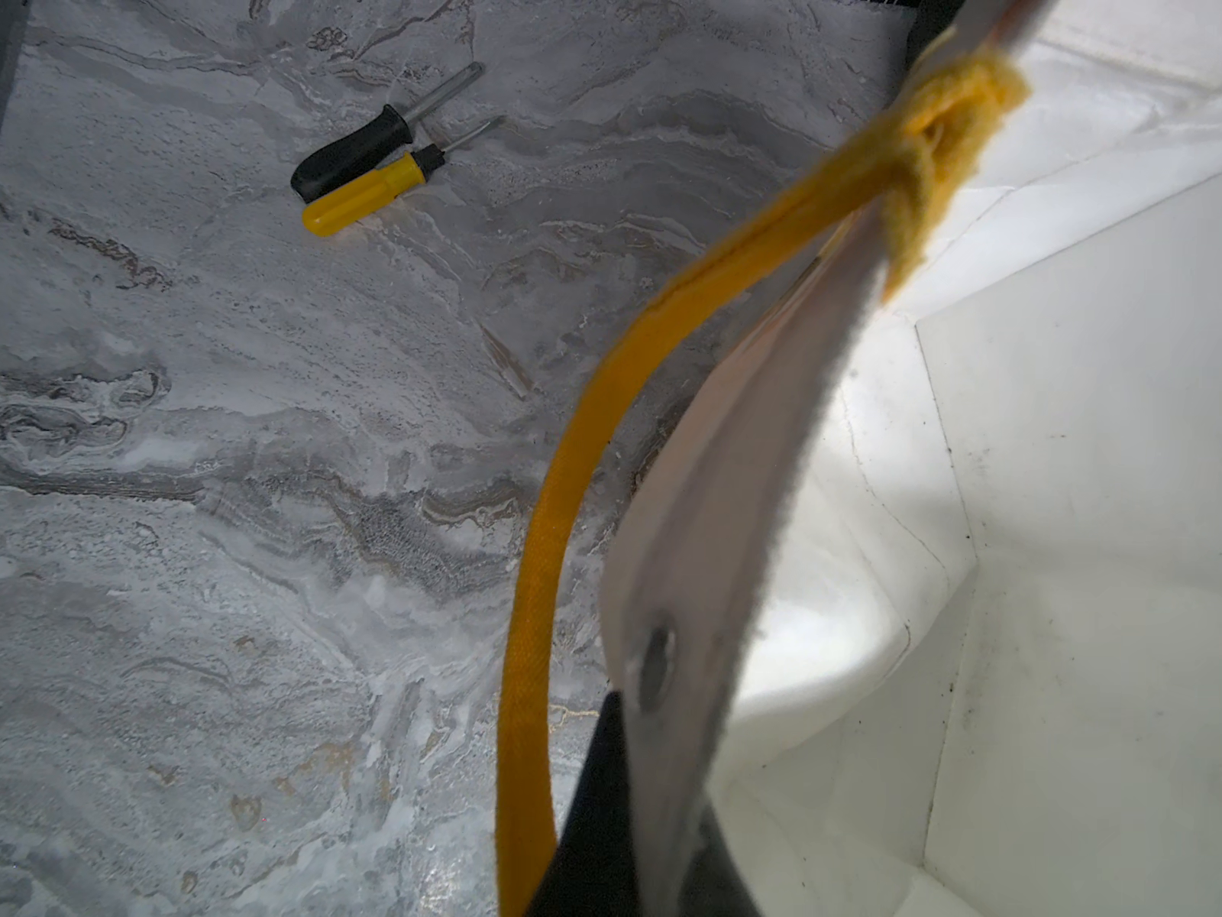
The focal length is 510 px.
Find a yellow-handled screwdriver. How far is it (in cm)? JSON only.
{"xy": [369, 192], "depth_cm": 30.9}
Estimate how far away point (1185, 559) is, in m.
0.222
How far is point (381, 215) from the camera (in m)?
0.321
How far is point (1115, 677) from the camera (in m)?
0.243
